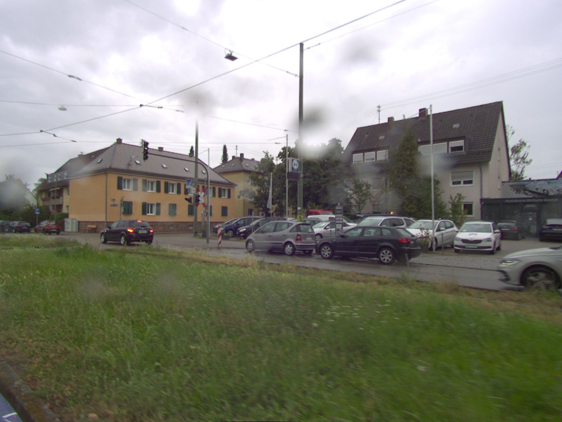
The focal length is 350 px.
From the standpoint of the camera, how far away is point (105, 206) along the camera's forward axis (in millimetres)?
37348

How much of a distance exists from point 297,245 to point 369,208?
26.2 m

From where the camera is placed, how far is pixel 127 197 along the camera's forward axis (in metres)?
38.9

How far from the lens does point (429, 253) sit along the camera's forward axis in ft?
54.5

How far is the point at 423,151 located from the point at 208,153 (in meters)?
22.6

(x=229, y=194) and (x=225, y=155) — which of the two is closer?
(x=229, y=194)

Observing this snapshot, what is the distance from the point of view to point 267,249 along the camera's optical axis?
16.8 metres

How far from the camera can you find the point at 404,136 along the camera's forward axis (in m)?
34.7

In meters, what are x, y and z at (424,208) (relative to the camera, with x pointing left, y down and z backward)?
(-13.47, -0.26, -34.00)

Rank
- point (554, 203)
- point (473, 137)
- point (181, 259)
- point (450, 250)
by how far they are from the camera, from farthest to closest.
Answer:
point (473, 137), point (554, 203), point (450, 250), point (181, 259)

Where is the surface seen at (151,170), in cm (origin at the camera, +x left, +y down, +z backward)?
(1619, -491, -4277)

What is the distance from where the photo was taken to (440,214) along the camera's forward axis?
33.5 metres

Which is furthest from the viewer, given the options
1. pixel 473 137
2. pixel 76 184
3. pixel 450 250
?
pixel 76 184

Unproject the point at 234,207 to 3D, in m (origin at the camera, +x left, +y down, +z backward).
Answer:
(7.18, -0.49, -53.12)

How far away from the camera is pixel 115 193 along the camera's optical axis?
3775cm

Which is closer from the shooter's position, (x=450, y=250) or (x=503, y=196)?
(x=450, y=250)

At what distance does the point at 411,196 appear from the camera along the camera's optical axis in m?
34.1

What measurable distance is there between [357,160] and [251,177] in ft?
66.4

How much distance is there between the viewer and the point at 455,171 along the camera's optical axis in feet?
115

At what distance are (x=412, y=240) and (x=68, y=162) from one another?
241 feet

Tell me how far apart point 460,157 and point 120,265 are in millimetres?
34229

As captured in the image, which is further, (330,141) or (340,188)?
(330,141)

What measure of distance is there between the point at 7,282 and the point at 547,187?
43.9 m
